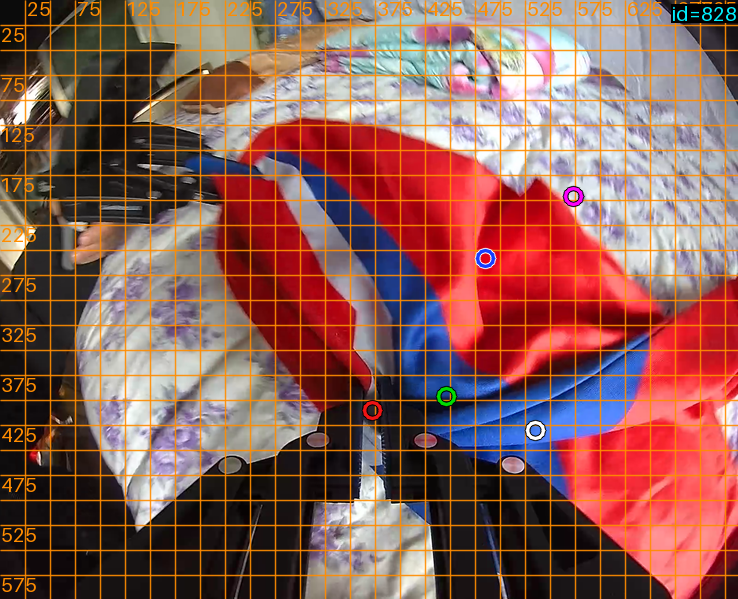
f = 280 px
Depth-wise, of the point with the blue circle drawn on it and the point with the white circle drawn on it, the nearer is the point with the white circle drawn on it.
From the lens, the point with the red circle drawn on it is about 11.0 cm away.
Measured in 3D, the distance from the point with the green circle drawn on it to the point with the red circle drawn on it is 3.0 cm.
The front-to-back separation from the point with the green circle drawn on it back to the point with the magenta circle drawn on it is 7.6 cm.
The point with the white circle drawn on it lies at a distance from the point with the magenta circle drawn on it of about 20.3 cm.
